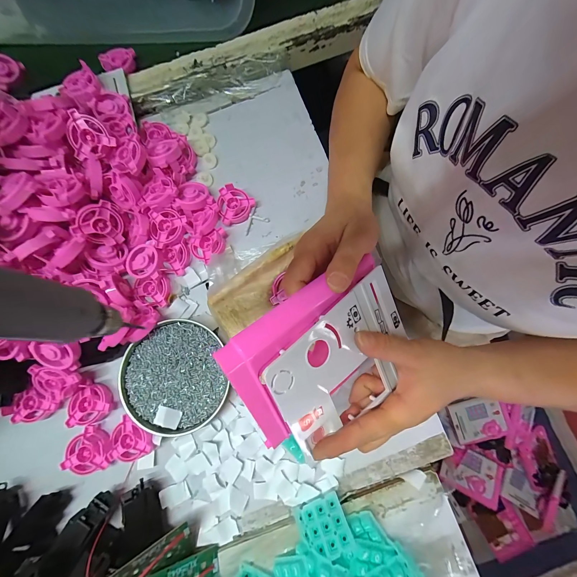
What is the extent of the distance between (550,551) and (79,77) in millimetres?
1680

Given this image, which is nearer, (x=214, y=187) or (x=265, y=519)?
(x=265, y=519)

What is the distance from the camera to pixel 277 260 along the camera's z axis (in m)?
0.324

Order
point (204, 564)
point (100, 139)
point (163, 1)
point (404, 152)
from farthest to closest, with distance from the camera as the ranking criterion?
point (163, 1) → point (100, 139) → point (204, 564) → point (404, 152)

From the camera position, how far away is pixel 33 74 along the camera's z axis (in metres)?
0.483

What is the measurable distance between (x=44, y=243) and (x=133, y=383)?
0.197 metres

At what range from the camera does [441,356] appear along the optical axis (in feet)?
0.689

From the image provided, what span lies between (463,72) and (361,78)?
15.8 cm

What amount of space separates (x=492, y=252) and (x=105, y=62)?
0.603 metres

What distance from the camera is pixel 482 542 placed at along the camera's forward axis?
847mm

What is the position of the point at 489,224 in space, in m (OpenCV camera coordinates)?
(0.150, -0.048, 0.190)

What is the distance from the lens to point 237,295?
32.8 centimetres

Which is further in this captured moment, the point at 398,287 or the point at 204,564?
the point at 398,287

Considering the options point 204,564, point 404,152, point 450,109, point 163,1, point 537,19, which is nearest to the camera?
point 537,19

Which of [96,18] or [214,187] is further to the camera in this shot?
[96,18]

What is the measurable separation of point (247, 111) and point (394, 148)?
0.890ft

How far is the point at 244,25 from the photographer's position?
0.412 metres

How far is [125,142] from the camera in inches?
13.27

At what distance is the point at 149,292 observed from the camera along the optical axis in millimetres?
351

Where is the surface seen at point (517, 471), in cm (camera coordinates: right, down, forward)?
(77.1, 61.5, 85.7)

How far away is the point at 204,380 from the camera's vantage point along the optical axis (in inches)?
13.08

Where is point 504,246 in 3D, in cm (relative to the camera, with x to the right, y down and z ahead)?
(16.4, -3.2, 19.3)

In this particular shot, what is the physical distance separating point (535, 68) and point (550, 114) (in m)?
0.028
